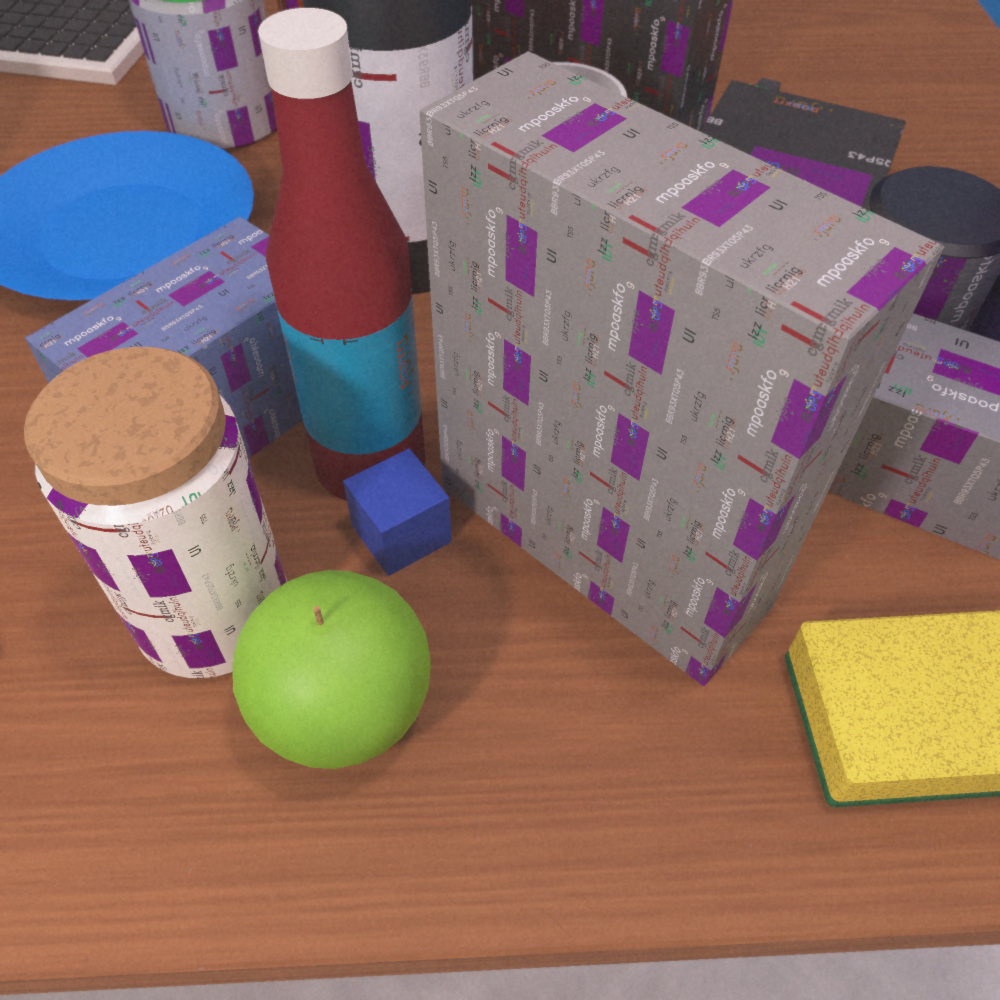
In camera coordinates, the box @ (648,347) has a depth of 31.1 centimetres.
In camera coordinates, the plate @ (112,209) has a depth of 62.8 centimetres.
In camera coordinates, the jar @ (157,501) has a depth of 32.4 centimetres.
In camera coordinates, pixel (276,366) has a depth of 47.7 centimetres.
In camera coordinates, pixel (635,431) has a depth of 34.4 centimetres.
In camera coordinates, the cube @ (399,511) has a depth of 43.5 centimetres.
